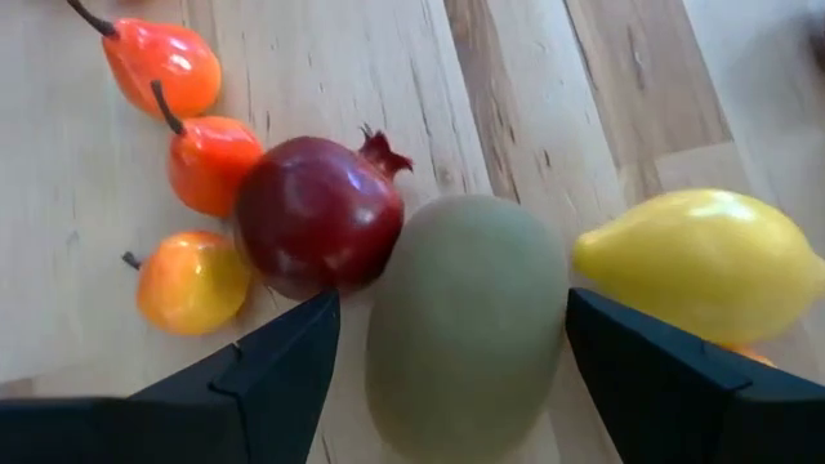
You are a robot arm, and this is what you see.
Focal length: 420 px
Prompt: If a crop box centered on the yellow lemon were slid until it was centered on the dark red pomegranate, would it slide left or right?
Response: Left.

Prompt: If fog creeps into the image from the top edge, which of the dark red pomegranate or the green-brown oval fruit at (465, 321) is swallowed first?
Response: The dark red pomegranate.

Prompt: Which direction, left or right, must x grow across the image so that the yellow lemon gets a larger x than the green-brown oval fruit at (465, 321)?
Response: Right.

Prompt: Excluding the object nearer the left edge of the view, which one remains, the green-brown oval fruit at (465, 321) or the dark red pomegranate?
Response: The green-brown oval fruit.

